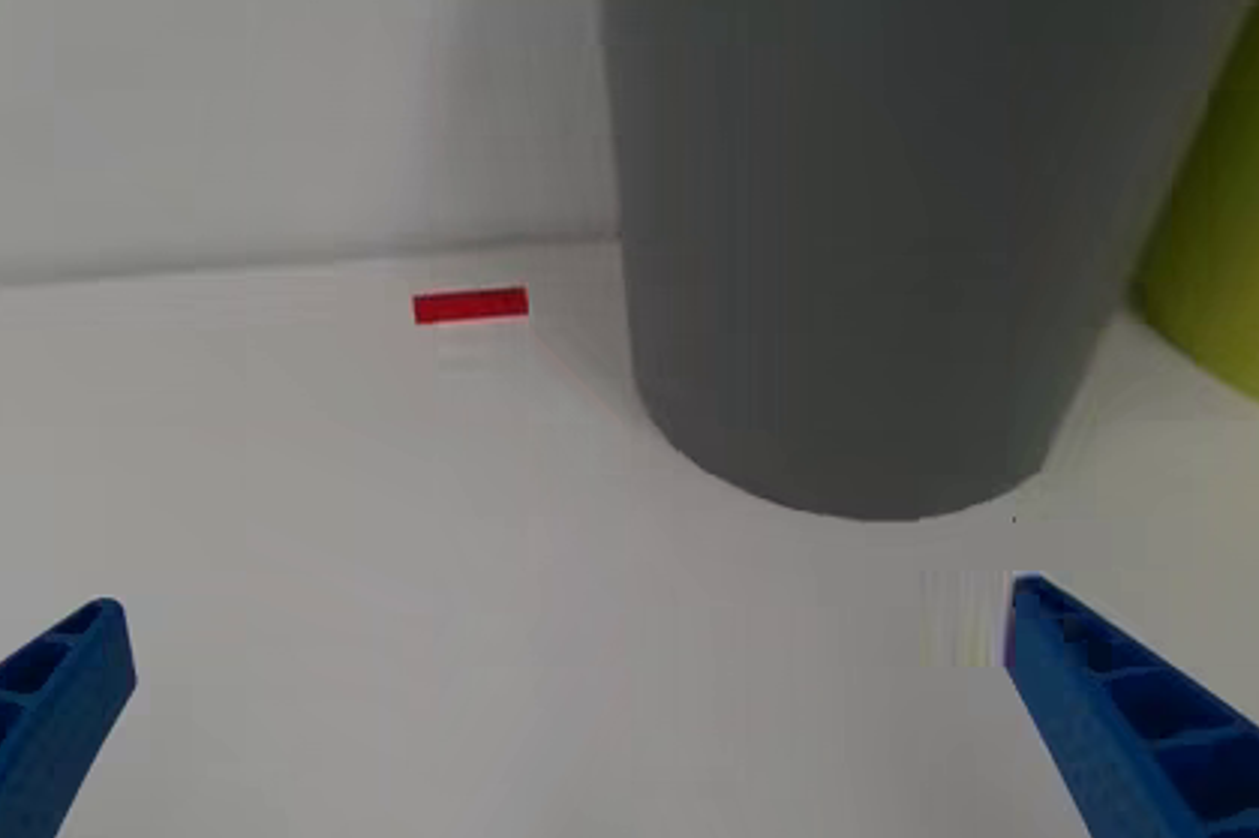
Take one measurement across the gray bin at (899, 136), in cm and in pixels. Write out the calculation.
True size ≈ 16.4 cm
Opposite edges: (608, 87), (1212, 87)
Size in the image = 1212 - 608 = 604 px
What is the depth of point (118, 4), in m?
0.43
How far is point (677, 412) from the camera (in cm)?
39.8
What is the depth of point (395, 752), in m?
0.31
